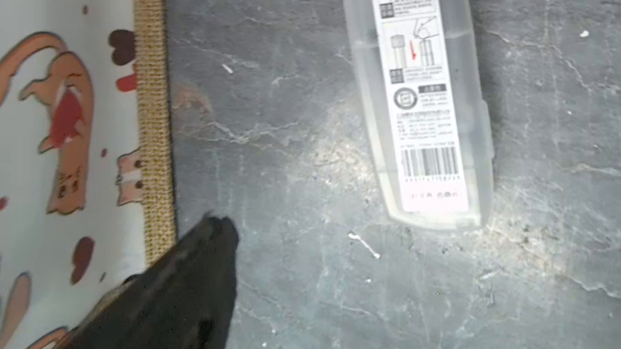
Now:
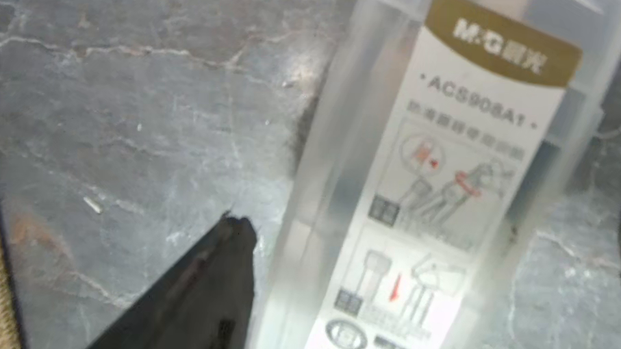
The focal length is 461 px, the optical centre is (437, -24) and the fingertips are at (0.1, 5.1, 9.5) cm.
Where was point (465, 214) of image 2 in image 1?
out of view
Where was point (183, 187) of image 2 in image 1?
[284, 44]
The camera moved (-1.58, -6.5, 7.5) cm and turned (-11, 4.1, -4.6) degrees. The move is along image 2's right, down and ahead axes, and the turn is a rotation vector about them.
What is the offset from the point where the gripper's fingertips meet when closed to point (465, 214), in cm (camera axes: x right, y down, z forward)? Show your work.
Match in image 1: out of view, so can't triangulate
Depth by eye ≈ 8.0 cm
Right of the camera ≈ 0.5 cm
Down from the camera ≈ 3.8 cm
Offset = (right, down, depth) - fingertips = (0.5, 3.8, 8.0) - (0.1, 5.1, 9.5) = (0.4, -1.3, -1.5) cm
Would closing now pinch that exact spot? no
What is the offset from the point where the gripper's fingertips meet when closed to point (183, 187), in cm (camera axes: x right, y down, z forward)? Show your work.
Match in image 1: (284, 44)
Lens distortion: small
Without the rotation = (284, 44) rotated by (11, -4.1, 4.6) degrees = (246, -58)
Parallax in y = -58 - 187 = -245 px
Pixels from centre = -58 - (-24) = -34 px
Depth = (focal length * move down - pixels from centre * move ahead) / parallax = (461 * (-6.5) - (-34) * 7.5) / (-245) = (-2996.5 - (-255)) / (-245) = -2741.5 / (-245) = 11.2 cm
Right of the camera ≈ -6.2 cm
Down from the camera ≈ 4.8 cm
Offset = (right, down, depth) - fingertips = (-6.2, 4.8, 11.2) - (0.1, 5.1, 9.5) = (-6.3, -0.3, 1.7) cm
Would closing now pinch that exact spot? no
